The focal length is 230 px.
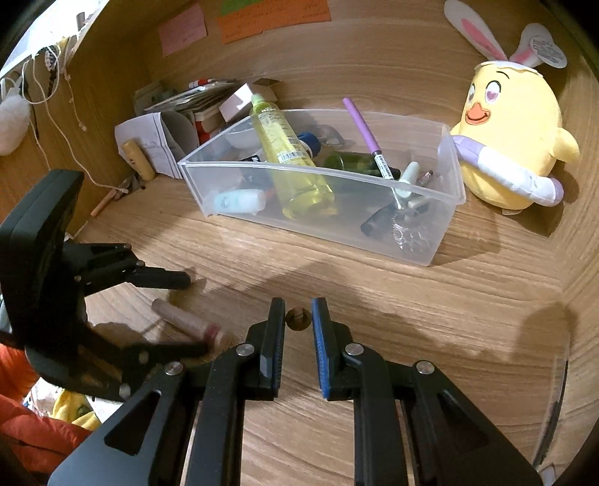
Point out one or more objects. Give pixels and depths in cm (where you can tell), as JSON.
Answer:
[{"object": "purple pen", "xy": [363, 131], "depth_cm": 21.2}, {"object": "white cable", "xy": [56, 125]}, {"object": "yellow bottle", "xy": [288, 157], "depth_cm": 21.1}, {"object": "yellow chick plush", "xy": [513, 131]}, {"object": "clear plastic bin", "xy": [337, 232]}]

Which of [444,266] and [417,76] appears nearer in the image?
[444,266]

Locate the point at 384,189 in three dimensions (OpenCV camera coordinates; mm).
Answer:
(56, -37, 135)

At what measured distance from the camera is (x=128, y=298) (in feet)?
0.652

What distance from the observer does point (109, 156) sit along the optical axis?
1.216ft

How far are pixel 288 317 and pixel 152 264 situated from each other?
190 mm

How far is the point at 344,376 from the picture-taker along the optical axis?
69 millimetres

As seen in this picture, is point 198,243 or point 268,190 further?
point 198,243

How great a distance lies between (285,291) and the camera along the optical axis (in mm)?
179

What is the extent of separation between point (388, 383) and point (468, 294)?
13.7cm

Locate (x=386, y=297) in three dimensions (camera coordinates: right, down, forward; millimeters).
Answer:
(67, 36, 159)

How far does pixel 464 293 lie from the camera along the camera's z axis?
0.476 ft

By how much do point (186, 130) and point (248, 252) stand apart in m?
0.268

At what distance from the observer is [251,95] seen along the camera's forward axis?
0.282 meters

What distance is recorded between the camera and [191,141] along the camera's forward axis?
339 mm

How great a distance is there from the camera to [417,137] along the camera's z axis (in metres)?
0.227

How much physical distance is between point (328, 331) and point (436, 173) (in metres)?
0.256

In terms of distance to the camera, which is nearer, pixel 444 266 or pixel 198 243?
pixel 444 266
